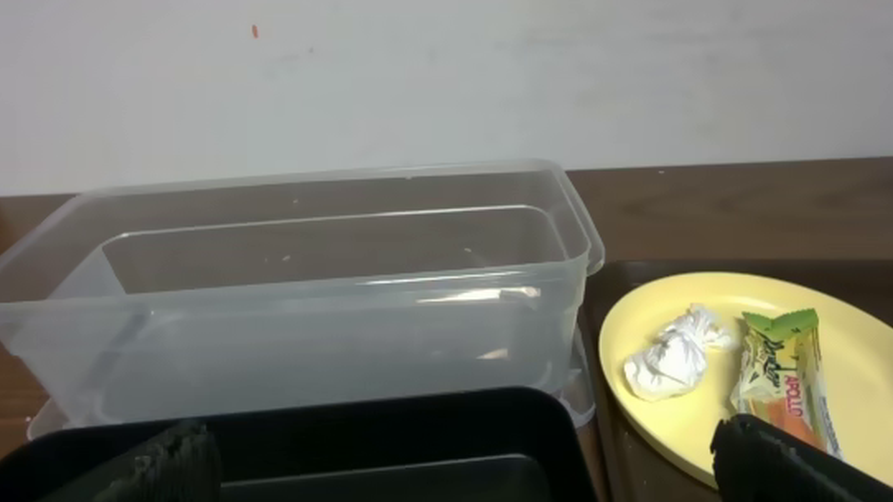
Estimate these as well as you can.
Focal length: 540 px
### What about the white tissue, within 20 cm of the jaw tips? True or false?
False

